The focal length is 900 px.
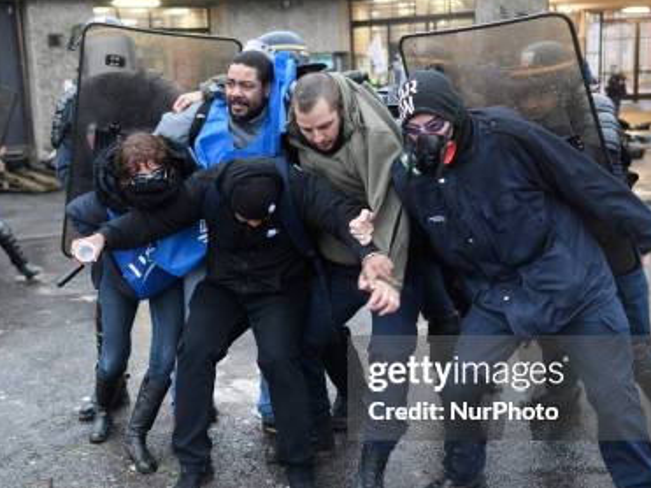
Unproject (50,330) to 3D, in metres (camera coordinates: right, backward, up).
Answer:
(-2.05, -6.56, -0.65)

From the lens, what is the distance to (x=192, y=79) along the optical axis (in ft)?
15.7

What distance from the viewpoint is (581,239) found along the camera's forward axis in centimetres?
339

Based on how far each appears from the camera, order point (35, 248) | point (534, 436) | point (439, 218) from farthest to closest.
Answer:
1. point (35, 248)
2. point (534, 436)
3. point (439, 218)

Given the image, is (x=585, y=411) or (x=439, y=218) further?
(x=585, y=411)

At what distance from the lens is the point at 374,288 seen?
3410mm

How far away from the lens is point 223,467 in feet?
13.7

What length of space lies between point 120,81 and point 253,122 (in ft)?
3.31

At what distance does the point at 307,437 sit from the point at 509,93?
1.70 meters

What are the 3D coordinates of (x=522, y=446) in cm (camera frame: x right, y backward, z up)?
(93, -437, -97)

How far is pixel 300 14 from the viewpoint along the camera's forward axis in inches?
771

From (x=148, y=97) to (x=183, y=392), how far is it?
1639 mm

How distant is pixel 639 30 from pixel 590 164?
96.4ft

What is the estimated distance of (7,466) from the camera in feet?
13.9

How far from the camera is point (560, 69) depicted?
3.89 m

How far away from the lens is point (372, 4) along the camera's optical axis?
20466 mm

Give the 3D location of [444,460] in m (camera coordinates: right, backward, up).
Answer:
(0.50, -3.81, -0.91)

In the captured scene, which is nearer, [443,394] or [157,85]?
[443,394]

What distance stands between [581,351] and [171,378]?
6.19ft

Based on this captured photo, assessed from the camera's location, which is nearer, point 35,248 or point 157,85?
point 157,85

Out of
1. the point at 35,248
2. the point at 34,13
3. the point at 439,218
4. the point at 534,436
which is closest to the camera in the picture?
the point at 439,218

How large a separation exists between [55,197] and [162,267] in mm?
11388

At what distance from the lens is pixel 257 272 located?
3716 millimetres
